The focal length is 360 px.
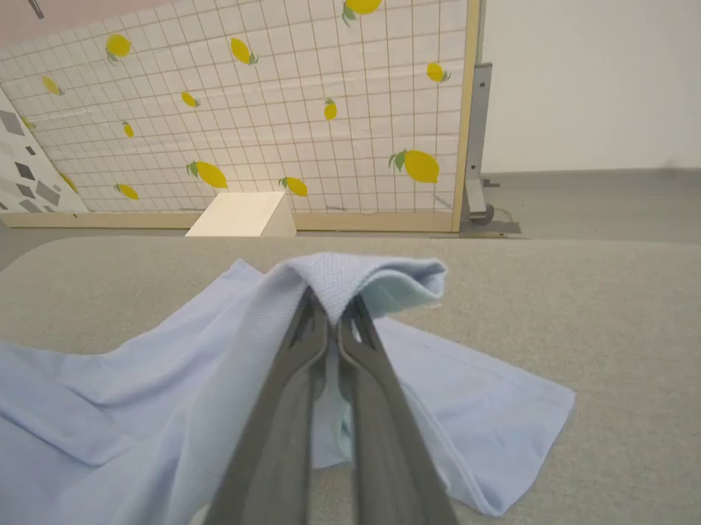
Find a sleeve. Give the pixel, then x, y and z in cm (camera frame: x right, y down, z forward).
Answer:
[486,430], at (9.6, 12.0, 26.3)

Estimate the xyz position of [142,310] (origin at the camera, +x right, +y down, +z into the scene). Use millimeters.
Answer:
(-237, 56, 391)

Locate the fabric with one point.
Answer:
(362, 280)

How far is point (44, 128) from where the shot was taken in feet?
3.239

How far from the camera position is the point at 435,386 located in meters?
0.290

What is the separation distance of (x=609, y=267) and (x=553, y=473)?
23.0 centimetres

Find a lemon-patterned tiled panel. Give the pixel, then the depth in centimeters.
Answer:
[289,109], 83.9 centimeters

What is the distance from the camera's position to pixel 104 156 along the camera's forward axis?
40.38 inches

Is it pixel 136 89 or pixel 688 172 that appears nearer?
pixel 136 89

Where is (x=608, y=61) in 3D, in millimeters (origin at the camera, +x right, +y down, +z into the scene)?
(567, -443, 818)

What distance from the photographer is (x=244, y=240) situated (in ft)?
1.610

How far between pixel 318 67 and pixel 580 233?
748 mm

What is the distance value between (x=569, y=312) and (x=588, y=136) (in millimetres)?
802

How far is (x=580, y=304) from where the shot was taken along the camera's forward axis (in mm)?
345

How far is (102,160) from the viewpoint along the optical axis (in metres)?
1.039

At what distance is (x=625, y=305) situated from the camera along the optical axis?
0.339 meters

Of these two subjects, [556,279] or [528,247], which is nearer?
[556,279]

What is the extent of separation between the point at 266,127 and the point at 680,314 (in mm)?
834

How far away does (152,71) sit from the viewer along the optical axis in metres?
0.819

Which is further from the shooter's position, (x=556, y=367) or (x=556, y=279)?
(x=556, y=279)
